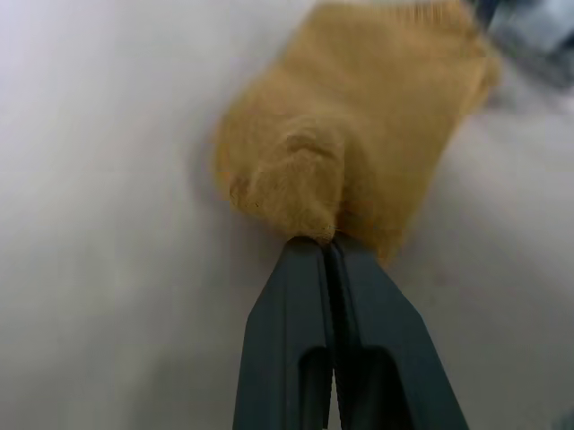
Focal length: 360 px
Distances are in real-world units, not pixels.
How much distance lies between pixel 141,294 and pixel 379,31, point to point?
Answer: ~144 millimeters.
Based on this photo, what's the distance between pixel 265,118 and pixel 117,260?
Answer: ~63 millimeters.
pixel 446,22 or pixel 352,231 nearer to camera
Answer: Pixel 352,231.
